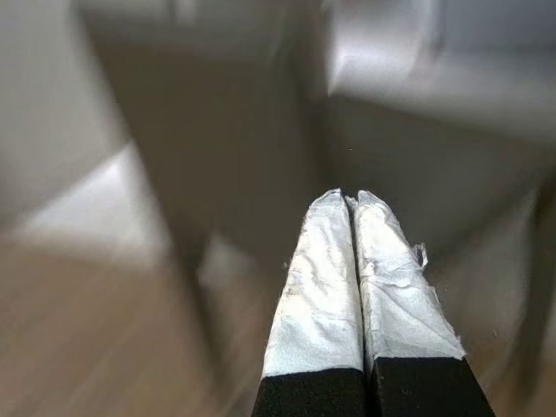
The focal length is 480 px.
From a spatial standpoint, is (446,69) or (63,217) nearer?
(63,217)

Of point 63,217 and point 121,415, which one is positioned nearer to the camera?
point 121,415

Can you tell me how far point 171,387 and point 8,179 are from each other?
1081 mm

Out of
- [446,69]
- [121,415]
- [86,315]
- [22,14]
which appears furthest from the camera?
[446,69]

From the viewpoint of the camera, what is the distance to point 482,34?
2208 mm

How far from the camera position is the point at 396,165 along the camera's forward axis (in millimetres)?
574

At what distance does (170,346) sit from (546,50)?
204.2cm

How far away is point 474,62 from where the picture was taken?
2.283 metres

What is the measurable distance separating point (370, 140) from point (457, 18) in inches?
75.22

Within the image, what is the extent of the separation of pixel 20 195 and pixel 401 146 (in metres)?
1.575

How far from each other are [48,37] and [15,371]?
117.8 cm

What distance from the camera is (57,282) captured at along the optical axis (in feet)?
4.778

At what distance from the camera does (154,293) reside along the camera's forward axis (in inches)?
52.65

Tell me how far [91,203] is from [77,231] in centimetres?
18.4

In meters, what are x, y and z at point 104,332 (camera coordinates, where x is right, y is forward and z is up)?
(-0.443, 1.236, -0.320)

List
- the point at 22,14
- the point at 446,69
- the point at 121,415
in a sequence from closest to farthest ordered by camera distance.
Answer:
the point at 121,415 < the point at 22,14 < the point at 446,69

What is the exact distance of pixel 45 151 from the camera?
1819mm

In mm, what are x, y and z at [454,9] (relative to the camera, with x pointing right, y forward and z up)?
(819, 2214, 916)

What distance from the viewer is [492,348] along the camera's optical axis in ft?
3.276

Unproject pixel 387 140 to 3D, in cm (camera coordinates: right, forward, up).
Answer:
(14.6, 63.4, 8.9)

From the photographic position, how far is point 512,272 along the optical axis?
3.870 feet

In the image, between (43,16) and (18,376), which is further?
(43,16)

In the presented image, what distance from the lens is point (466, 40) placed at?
88.65 inches
